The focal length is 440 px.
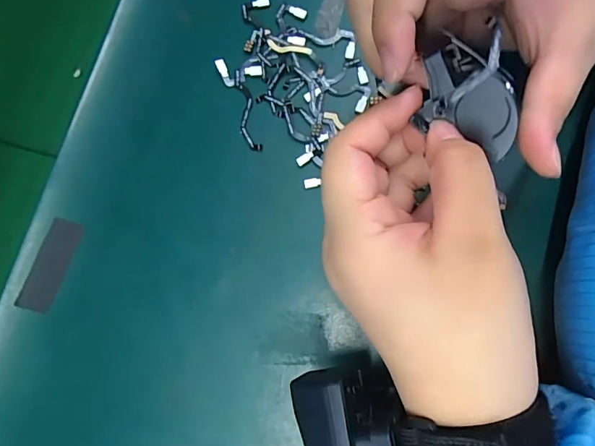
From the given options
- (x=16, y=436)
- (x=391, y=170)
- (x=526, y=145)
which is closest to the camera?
(x=526, y=145)

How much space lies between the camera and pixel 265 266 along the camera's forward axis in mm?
261

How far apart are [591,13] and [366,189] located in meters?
0.12

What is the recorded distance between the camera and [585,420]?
0.493 feet

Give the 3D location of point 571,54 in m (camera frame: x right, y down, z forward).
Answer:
(0.112, -0.069, 0.169)

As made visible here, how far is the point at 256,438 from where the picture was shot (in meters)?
0.25

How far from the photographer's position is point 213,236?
0.868ft

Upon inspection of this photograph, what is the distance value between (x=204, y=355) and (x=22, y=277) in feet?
0.37

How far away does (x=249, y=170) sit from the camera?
0.884 feet

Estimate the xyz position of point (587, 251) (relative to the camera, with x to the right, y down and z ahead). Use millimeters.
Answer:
(128, 12, 180)

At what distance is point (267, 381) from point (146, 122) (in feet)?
0.56

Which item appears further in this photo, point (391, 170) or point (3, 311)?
point (3, 311)

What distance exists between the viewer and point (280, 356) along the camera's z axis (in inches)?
9.94

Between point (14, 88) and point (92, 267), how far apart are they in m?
0.14

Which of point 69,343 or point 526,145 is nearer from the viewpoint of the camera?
point 526,145

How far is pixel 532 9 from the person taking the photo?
6.51 inches

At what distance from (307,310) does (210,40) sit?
18.0 centimetres

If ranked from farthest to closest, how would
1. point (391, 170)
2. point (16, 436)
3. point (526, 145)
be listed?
1. point (16, 436)
2. point (391, 170)
3. point (526, 145)

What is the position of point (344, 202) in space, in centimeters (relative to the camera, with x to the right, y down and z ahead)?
(1.8, -0.8, 16.6)

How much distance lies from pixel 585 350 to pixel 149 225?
23.3cm

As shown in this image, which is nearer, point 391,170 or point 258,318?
point 391,170

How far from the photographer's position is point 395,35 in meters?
0.15

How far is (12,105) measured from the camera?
12.16 inches
